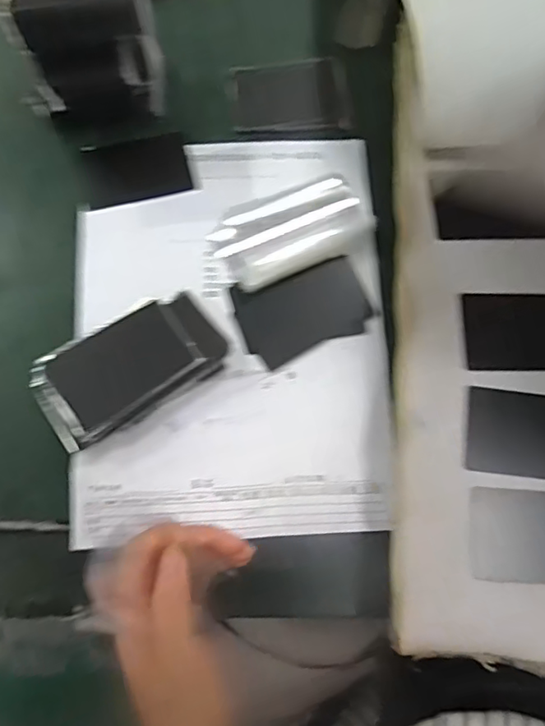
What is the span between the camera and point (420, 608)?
312 millimetres

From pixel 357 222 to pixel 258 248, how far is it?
2.97 inches

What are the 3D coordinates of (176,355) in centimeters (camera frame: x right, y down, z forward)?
(-6.3, -0.4, 37.4)

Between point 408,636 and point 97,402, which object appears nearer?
point 408,636

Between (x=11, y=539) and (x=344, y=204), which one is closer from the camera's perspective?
(x=11, y=539)

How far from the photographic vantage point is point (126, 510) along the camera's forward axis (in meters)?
0.352

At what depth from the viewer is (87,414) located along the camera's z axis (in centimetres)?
35.7

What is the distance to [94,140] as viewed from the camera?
44.3 centimetres

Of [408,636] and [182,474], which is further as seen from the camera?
[182,474]

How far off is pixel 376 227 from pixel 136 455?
23.5cm

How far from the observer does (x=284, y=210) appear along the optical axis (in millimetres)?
432

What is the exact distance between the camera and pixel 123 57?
0.413m

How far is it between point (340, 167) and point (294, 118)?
0.189ft

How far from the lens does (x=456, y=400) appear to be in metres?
0.343

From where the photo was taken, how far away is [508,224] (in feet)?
1.345

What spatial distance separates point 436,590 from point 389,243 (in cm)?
24.0

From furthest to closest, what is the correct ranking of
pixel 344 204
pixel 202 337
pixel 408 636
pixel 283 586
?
pixel 344 204
pixel 202 337
pixel 283 586
pixel 408 636

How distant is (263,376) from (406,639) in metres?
0.187

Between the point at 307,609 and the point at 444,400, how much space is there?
0.508 ft

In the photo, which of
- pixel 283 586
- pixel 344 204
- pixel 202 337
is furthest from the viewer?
pixel 344 204

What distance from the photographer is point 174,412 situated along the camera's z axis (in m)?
0.376

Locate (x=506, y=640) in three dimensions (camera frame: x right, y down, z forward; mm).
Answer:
(134, 158, 306)

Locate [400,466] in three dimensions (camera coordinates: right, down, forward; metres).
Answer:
(0.077, 0.062, 0.334)
